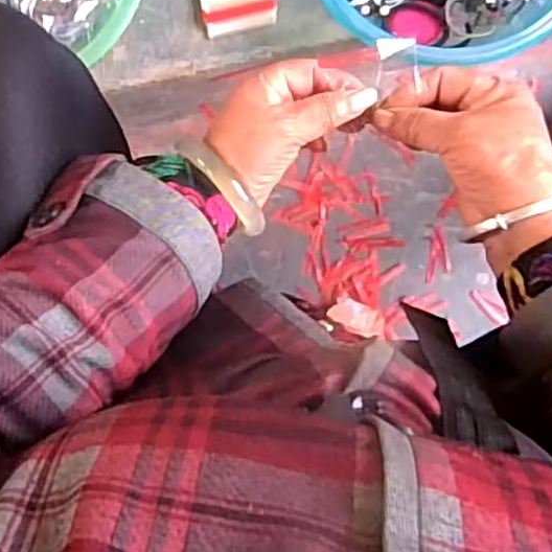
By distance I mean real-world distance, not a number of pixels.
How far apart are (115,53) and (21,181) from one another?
0.279 m

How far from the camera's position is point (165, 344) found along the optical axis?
1.298 feet

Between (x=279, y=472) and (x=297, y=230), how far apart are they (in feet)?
1.922

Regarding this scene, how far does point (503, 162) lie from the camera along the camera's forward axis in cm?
38.1

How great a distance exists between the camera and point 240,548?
8.48 inches

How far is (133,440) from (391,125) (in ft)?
0.838

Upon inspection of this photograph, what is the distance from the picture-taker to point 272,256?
0.814m

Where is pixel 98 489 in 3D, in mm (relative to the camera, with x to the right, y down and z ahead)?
(-59, 68, 223)

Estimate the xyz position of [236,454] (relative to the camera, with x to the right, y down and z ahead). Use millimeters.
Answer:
(-16, 60, 245)

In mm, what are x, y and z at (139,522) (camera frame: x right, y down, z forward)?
(-44, 75, 216)

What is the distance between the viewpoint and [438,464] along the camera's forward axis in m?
0.244

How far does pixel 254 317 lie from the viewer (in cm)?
41.8

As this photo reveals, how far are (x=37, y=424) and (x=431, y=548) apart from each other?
0.186 m

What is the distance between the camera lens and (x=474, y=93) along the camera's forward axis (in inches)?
16.07

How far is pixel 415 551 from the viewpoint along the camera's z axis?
0.216m

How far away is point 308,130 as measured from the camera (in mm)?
398
